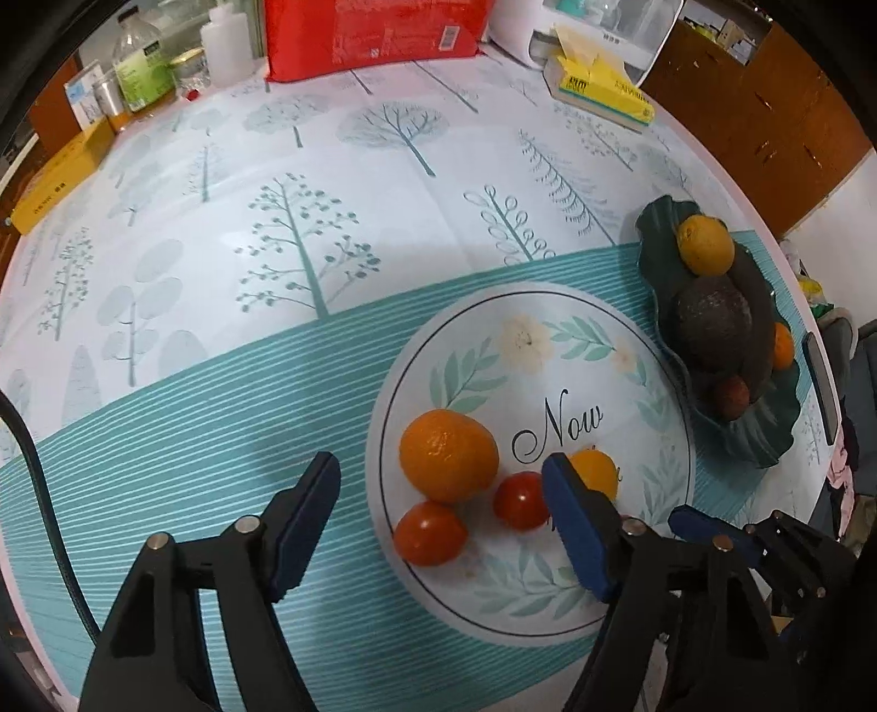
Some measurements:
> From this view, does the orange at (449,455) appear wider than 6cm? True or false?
false
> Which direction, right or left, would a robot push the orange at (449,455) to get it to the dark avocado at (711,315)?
right
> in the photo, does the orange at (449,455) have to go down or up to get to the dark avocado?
up
